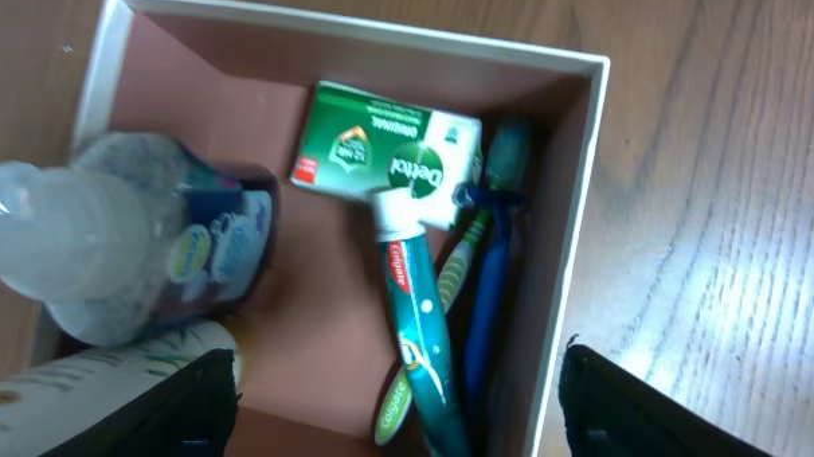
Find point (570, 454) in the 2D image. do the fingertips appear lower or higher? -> higher
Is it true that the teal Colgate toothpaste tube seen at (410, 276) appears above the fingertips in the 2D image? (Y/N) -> Y
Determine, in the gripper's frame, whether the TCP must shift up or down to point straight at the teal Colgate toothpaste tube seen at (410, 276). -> down
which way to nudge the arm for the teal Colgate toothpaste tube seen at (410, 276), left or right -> right
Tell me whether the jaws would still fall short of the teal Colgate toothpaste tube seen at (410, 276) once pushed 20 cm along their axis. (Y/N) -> N
